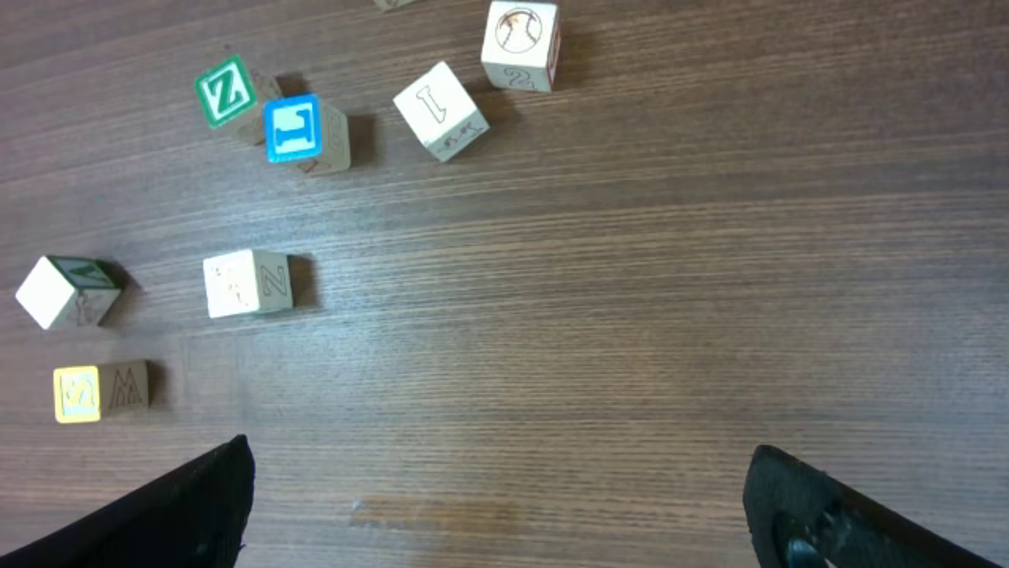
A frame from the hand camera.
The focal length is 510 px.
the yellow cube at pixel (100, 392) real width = 2.7 cm.
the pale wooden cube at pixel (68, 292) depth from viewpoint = 27.4 cm.
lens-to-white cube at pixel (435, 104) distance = 23.3 cm.
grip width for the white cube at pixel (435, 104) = 2.9 cm.
